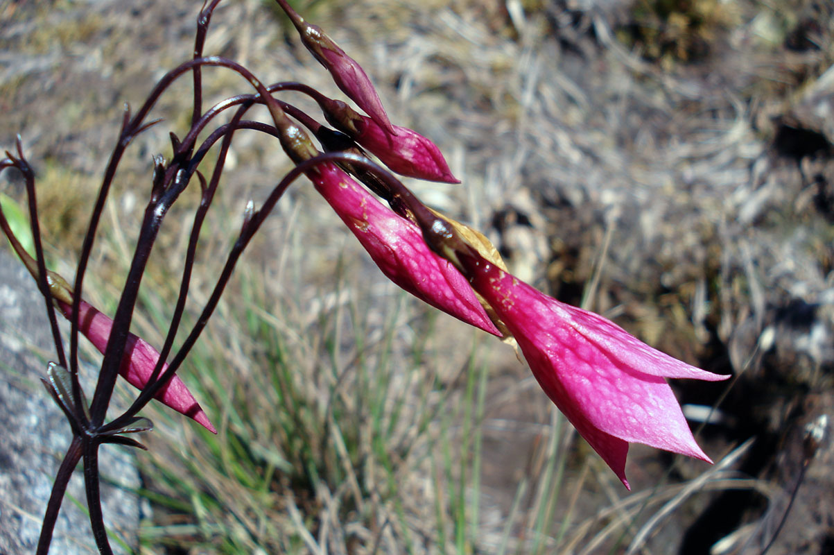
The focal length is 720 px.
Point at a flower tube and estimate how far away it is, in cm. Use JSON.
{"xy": [594, 370], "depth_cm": 8.8}
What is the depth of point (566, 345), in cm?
9.0
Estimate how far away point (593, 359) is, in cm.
8.9
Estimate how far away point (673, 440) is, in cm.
8.4
